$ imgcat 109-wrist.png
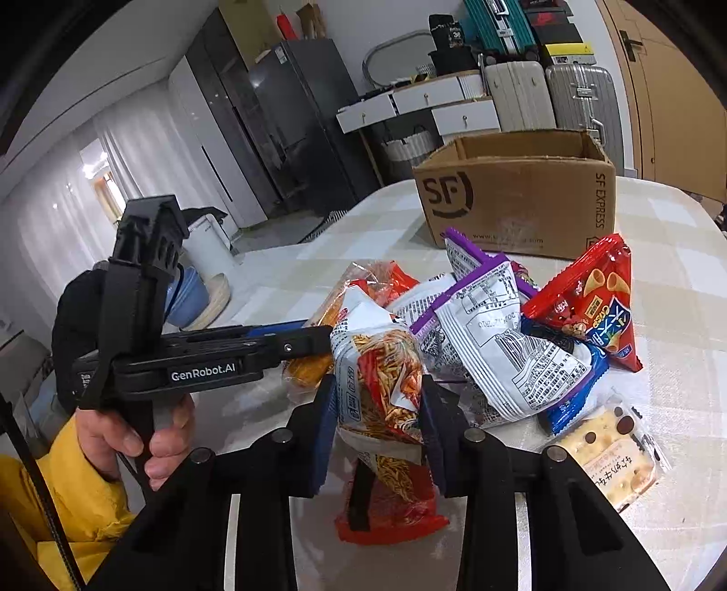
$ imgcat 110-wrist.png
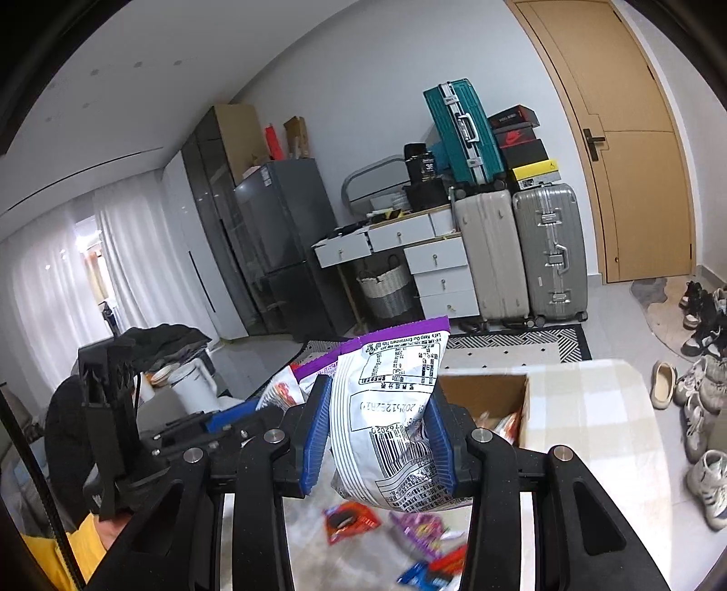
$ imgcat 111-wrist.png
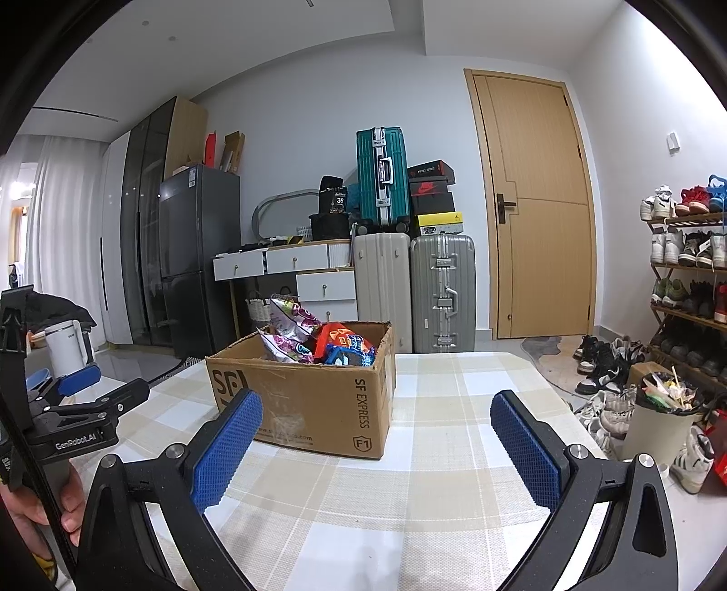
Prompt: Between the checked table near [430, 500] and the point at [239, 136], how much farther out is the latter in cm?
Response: 180.4 centimetres farther.

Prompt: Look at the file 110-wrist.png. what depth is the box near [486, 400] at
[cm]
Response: 43.6 centimetres, roughly.

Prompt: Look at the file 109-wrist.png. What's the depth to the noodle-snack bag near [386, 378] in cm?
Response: It's roughly 11.1 centimetres from the lens.

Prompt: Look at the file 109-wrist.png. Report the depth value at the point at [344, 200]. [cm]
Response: Roughly 220.8 centimetres from the viewpoint.

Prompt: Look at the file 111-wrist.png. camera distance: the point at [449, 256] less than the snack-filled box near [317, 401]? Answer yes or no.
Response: no

